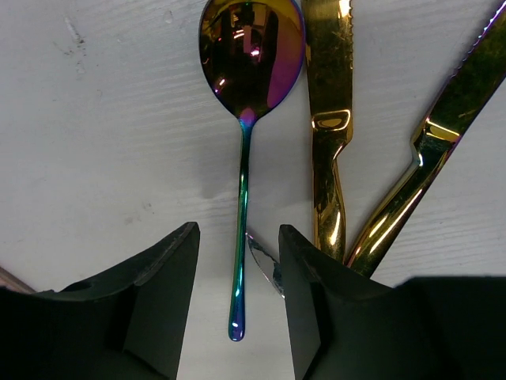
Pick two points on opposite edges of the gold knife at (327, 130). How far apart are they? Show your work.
Physical span ≈ 1.7 cm
Endpoints: (312, 131), (352, 129)
Span in pixels = √((352 − 312)² + (131 − 129)²) = 40 px
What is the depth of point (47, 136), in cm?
15.0
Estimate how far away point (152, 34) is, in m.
0.125
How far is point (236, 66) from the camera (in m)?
0.121
